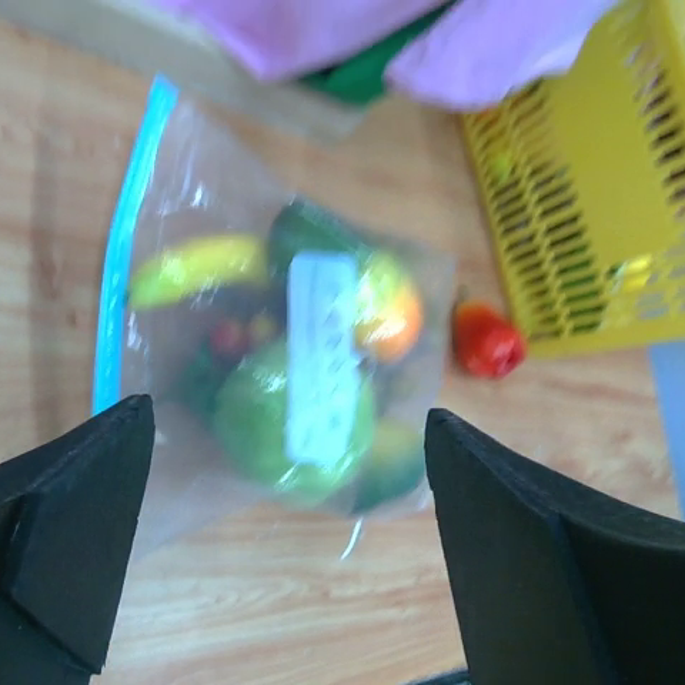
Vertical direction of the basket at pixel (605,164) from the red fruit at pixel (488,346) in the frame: up
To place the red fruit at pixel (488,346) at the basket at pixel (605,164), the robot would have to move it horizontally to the right in the image.
